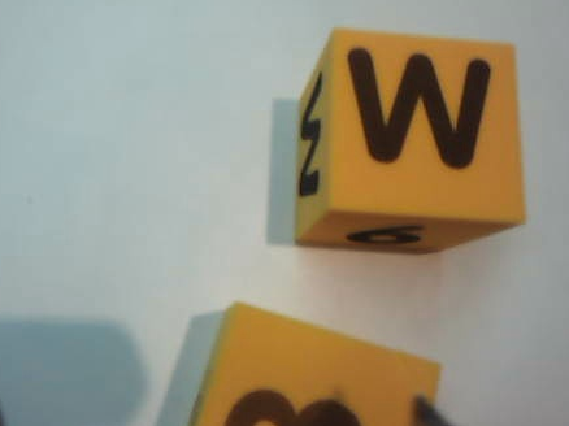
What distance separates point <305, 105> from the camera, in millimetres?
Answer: 187 millimetres
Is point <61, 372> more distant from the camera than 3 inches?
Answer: Yes
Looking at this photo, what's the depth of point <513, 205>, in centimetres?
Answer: 15.2 centimetres
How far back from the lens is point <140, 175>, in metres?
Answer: 0.188 metres
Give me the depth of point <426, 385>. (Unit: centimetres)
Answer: 13.8 centimetres
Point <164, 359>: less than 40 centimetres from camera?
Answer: Yes
